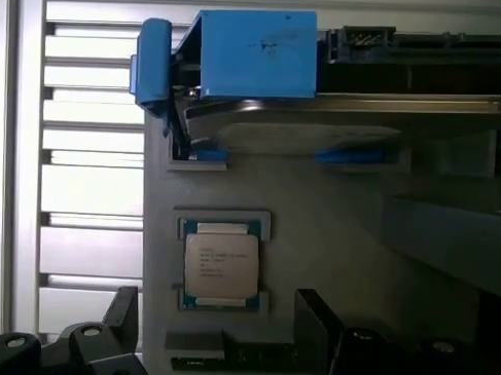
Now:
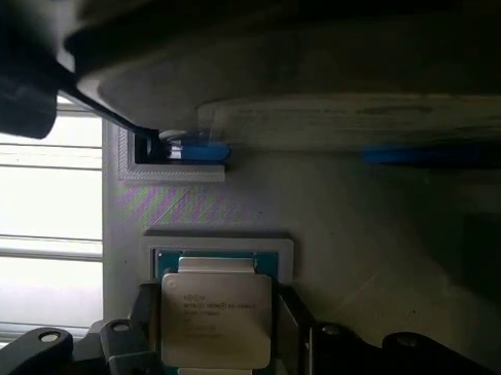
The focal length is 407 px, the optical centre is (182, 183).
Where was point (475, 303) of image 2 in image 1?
[390, 253]
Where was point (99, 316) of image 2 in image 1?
[140, 267]
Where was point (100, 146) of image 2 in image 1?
[142, 152]
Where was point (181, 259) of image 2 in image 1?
[199, 224]
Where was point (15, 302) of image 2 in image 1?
[81, 260]
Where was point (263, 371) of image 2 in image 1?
[253, 300]
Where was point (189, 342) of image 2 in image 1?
[204, 276]
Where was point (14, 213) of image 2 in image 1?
[81, 197]
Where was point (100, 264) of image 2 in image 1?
[140, 232]
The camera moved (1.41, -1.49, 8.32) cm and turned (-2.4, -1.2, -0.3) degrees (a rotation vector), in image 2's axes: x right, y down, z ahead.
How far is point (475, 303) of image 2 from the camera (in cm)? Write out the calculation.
Same point in image 1: (390, 253)
Lens distortion: too large to triangulate
Estimated depth ≈ 15.9 cm
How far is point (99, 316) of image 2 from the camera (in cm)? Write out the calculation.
Same point in image 1: (140, 267)
Lens distortion: small
With the camera's turn undone = (140, 267) rotated by (2.4, 1.2, 0.3) degrees = (148, 249)
Disparity in y = 249 − 316 = -67 px
Pixels from centre = 249 − 183 = 66 px
Depth = (focal length × move down − pixels from centre × move ahead) / disparity = (407 × (-1.49) − 66 × 8.32) / (-67) = (-606.43 − 549.12) / (-67) = -1155.55 / (-67) = 17.2 cm
